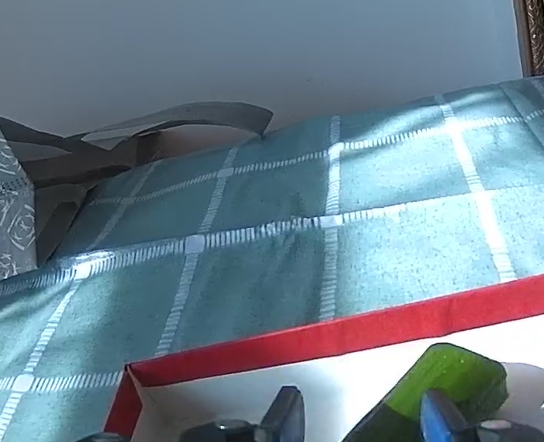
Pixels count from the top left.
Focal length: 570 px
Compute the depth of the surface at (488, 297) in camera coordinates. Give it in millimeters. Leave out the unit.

204

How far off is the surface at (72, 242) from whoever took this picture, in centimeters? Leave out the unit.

43

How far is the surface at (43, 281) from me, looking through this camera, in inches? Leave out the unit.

15

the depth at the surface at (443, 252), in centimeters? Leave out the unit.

29

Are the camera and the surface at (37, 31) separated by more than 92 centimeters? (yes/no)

No.

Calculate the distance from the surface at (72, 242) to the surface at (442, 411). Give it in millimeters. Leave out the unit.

370

